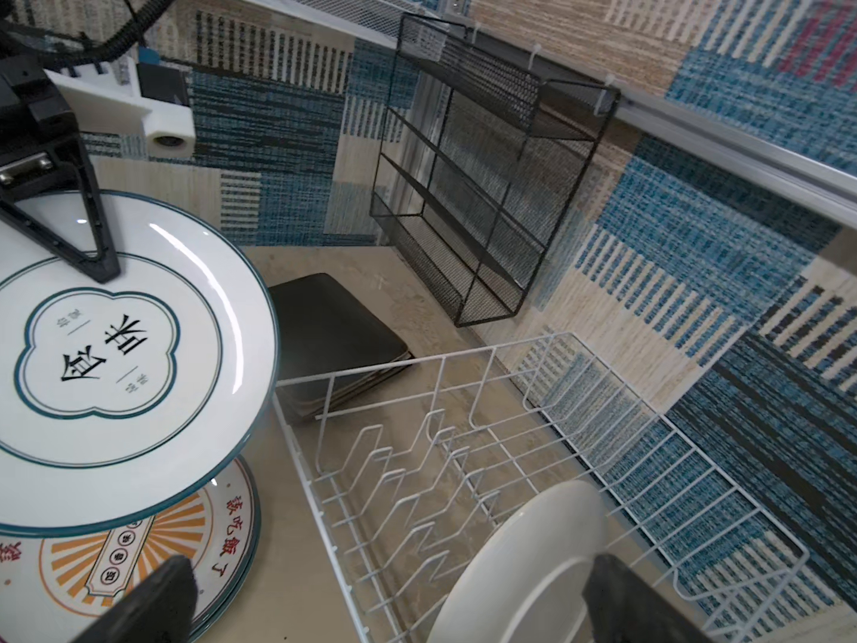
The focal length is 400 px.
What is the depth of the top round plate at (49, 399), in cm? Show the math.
Actual size ≈ 16.5 cm
Opposite edges: (40, 248), (89, 532)
Size in pixels = √((89 - 40)² + (532 - 248)²) = 288 px
Distance = focal length × actual size / size in pixels = 400 × 16.5 / 288 = 22.9 cm
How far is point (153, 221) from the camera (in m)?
0.28
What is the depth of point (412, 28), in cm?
57.8
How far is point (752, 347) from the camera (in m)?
0.42
